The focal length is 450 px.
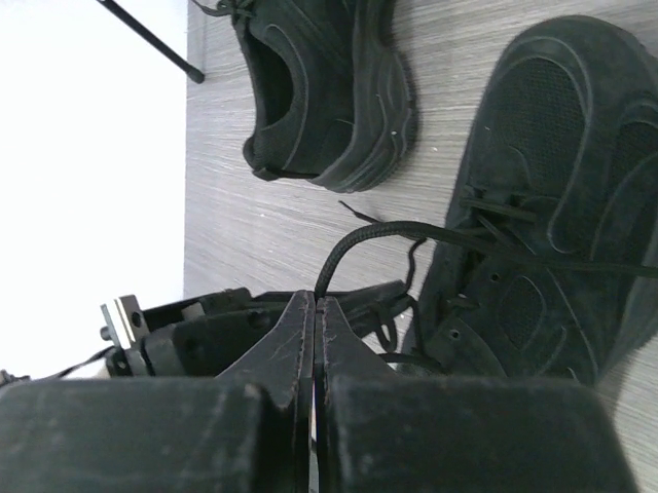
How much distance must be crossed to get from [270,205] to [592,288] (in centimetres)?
37.6

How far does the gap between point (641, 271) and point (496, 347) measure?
2.75 inches

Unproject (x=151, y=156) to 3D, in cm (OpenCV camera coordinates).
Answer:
(-30.1, -15.2, 74.8)

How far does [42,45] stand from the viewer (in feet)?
2.070

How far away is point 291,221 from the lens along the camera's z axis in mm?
478

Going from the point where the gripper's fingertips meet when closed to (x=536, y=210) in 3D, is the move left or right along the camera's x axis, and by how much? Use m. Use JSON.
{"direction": "right", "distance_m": 0.092}

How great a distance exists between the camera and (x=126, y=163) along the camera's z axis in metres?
0.729

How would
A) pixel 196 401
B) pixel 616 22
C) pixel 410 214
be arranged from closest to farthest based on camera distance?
pixel 196 401 < pixel 616 22 < pixel 410 214

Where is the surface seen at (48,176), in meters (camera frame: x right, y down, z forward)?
(-0.428, -0.107, 0.670)

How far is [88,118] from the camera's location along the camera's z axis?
685 mm

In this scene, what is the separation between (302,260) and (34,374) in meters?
0.558

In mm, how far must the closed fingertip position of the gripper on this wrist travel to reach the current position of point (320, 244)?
290

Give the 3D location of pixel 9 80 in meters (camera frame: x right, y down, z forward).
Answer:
(-0.451, -0.234, 0.618)

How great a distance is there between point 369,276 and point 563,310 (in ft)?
0.677

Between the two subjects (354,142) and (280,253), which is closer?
(354,142)

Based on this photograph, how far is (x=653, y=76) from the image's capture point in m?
0.183

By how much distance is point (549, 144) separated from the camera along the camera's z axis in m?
0.189

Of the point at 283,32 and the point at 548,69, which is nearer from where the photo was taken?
the point at 548,69

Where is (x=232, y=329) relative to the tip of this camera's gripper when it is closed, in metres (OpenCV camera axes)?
(-0.032, 0.014, 0.020)

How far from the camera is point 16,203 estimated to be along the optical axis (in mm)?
653

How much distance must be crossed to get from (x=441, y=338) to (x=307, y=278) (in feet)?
0.891

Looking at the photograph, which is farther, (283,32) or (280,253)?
(280,253)

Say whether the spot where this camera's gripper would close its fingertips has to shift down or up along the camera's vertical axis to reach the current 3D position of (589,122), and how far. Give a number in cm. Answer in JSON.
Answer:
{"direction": "up", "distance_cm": 6.8}

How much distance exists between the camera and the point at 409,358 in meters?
0.209

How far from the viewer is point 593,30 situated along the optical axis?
18.4 centimetres

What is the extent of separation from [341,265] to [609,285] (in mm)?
250

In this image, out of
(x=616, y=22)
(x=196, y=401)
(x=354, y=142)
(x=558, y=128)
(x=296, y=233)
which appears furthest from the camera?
(x=296, y=233)
